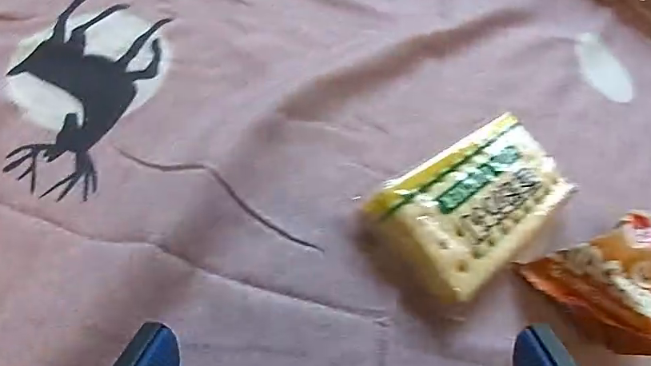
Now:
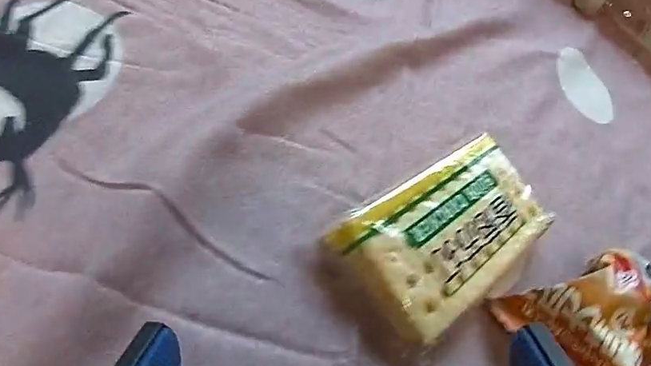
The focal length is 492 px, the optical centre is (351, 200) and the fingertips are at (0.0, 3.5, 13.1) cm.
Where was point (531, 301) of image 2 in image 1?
[557, 262]
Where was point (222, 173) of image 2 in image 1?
[267, 155]
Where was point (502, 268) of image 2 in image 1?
[529, 233]
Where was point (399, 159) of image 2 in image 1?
[428, 138]
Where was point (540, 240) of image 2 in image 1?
[564, 208]
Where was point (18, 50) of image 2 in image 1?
[75, 56]
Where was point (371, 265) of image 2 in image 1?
[406, 230]
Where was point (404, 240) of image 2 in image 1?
[435, 207]
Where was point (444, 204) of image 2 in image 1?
[471, 175]
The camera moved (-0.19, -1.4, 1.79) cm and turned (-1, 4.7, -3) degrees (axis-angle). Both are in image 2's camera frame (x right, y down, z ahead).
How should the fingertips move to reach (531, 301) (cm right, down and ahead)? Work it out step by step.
In image 1: (557, 262)
Lens distortion: noticeable, but triangulation still works here
With the camera's turn undone = (557, 262) rotated by (1, -4.7, 3) degrees = (508, 261)
Shift in y = 261 - 301 = -40 px
Pixels from centre = 261 - 200 = 61 px
Depth = (focal length * move down - pixels from centre * move ahead) / shift = (492 * (-1.4) - 61 * 1.79) / (-40) = (-688.8 - 109.19) / (-40) = -797.99 / (-40) = 19.9 cm
Right of the camera ~ 7.8 cm
Down from the camera ~ 4.4 cm
From the fingertips = (right, down, depth) - fingertips = (7.8, 4.4, 19.9) - (0.0, 3.5, 13.1) = (7.8, 0.9, 6.8) cm
Would the fingertips close on that exact spot? no
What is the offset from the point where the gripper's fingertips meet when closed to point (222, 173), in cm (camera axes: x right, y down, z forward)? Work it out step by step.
In image 1: (267, 155)
Lens distortion: small
With the camera's turn undone = (267, 155) rotated by (1, -4.7, 3) degrees = (227, 140)
Shift in y = 140 - 173 = -33 px
Pixels from centre = 140 - 200 = -60 px
Depth = (focal length * move down - pixels from centre * move ahead) / shift = (492 * (-1.4) - (-60) * 1.79) / (-33) = (-688.8 - (-107.4)) / (-33) = -581.4 / (-33) = 17.6 cm
Right of the camera = (x - centre x) * depth / focal length = (222 - 351) * 17.6 / 492 = -4.6 cm
Down from the camera = (y - centre y) * depth / focal length = (173 - 200) * 17.6 / 492 = -1.0 cm
From the fingertips = (right, down, depth) - fingertips = (-4.6, -1.0, 17.6) - (0.0, 3.5, 13.1) = (-4.6, -4.5, 4.5) cm
Would the fingertips close on that exact spot? no
